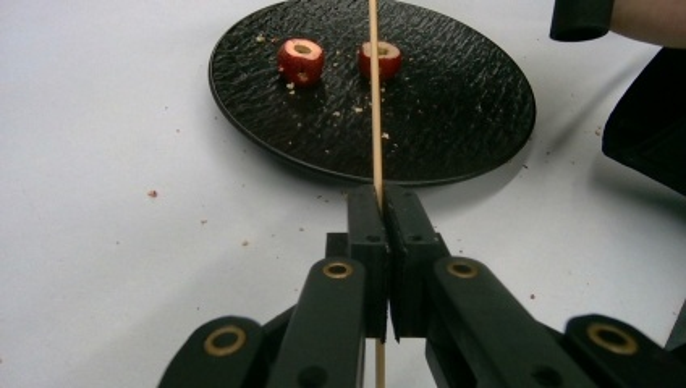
Work out how far pixel (x=110, y=298) is from the camera's viewpoint.
Answer: 14.2 centimetres
depth of pixel (x=368, y=319)
Answer: 7.6 centimetres
Distance from camera to pixel (x=141, y=125): does it exceed 26 centimetres? Answer yes or no.
Answer: no
